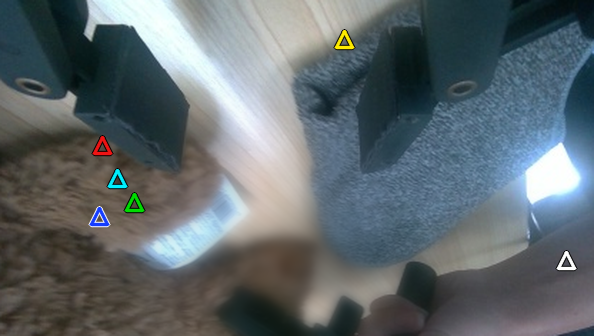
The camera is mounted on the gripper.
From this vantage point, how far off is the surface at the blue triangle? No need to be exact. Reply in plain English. The surface at the blue triangle is at a depth of 6 in.
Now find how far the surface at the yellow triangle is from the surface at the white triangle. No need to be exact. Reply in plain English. The surface at the white triangle and the surface at the yellow triangle sit about 8 in from each other.
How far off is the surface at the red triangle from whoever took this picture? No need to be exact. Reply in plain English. The distance from the camera to the surface at the red triangle is 6 in.
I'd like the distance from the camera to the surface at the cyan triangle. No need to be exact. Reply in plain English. The estimated depth of the surface at the cyan triangle from the camera is 6 in.
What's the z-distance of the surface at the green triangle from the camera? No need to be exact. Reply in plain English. The photo places the surface at the green triangle at a depth of 6 in.
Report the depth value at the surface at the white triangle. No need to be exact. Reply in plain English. From the viewpoint of this photo, the surface at the white triangle is 8 in away.
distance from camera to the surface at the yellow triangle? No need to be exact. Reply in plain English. The scene depth at the surface at the yellow triangle is 5 in.
